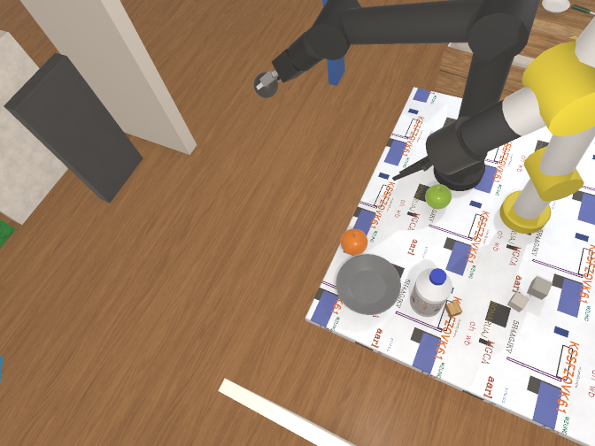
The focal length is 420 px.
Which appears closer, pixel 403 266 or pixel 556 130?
pixel 556 130

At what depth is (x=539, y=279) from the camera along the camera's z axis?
0.90 m

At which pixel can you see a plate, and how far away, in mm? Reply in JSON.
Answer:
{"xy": [368, 284], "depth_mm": 970}

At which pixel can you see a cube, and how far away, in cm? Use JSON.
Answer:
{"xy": [539, 288], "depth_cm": 89.2}

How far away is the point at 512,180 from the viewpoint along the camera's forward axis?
1.05m

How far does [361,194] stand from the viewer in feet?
7.16

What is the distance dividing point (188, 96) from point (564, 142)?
7.798 ft

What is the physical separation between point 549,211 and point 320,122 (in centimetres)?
163.8

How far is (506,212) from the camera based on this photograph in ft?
3.21

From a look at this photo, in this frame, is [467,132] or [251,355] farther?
[251,355]

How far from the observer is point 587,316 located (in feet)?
2.90

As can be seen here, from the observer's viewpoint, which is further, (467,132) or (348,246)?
(348,246)

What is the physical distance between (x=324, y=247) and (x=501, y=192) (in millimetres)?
1107

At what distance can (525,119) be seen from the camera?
553mm

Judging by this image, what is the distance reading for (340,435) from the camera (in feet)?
5.49

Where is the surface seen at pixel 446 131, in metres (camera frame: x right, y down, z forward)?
(0.230, -0.141, 0.646)

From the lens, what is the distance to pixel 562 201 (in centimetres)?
101.1

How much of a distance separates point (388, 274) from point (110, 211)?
1.87 meters

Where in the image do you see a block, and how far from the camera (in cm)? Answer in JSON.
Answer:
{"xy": [453, 309], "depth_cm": 90.0}

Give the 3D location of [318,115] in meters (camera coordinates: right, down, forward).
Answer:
(0.122, -0.637, 2.469)
